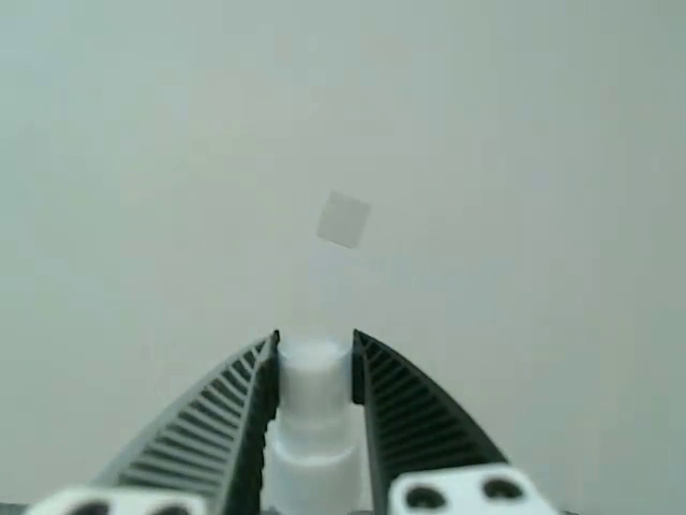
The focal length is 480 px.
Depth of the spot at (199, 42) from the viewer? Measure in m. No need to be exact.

~0.47 m.

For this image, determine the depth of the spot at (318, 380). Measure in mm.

~122 mm.

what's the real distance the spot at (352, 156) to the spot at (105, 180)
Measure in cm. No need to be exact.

~25 cm.

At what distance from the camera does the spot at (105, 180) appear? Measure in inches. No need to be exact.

~19 in.

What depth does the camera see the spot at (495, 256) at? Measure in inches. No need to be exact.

~21 in.

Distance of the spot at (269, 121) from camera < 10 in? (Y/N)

N.

